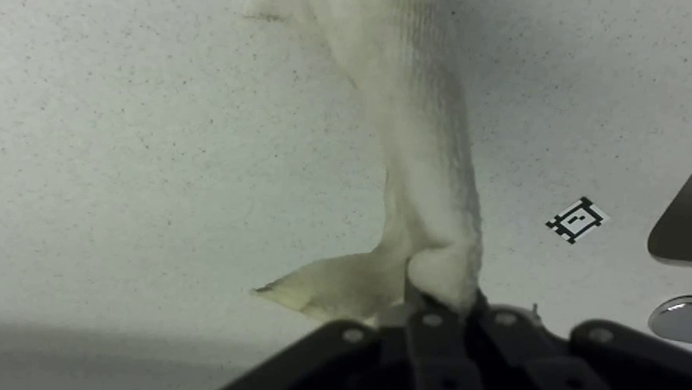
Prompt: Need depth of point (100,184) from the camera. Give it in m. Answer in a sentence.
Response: The distance between the lens and point (100,184) is 0.454 m.

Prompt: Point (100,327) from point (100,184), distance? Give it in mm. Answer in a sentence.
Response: The vector from point (100,327) to point (100,184) has a length of 180 mm.

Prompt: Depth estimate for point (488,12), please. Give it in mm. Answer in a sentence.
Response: Looking through the camera, point (488,12) is about 386 mm away.

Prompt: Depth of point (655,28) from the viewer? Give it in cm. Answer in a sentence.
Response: The z-distance from the camera to point (655,28) is 39.8 cm.

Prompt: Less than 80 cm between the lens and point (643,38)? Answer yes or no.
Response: Yes

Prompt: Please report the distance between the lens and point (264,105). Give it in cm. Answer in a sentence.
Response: Along the camera's viewing axis, point (264,105) is 42.1 cm out.

